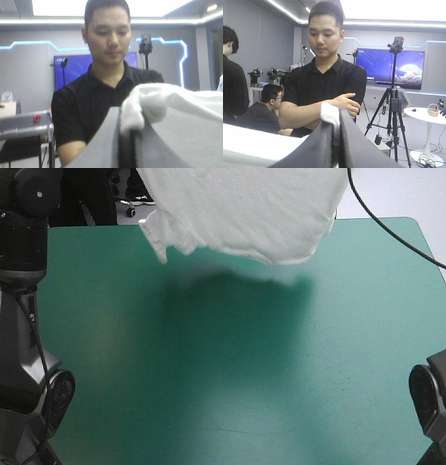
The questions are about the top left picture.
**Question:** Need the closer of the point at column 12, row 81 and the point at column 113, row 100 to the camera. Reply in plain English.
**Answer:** That would be the point at column 113, row 100.

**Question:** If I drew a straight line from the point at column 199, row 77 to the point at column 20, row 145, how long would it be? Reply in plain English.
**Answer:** About 4.12m apart.

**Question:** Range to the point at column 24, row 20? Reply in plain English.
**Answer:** The point at column 24, row 20 sits about 4.66m away.

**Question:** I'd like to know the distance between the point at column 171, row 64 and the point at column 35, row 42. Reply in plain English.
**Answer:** The distance is about 2.99m.

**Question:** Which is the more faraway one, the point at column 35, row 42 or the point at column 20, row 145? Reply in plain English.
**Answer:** The point at column 35, row 42 is the farther one.

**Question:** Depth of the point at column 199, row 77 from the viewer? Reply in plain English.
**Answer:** It's about 5.54m away.

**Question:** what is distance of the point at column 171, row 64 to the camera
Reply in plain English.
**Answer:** Its depth is about 5.40m.

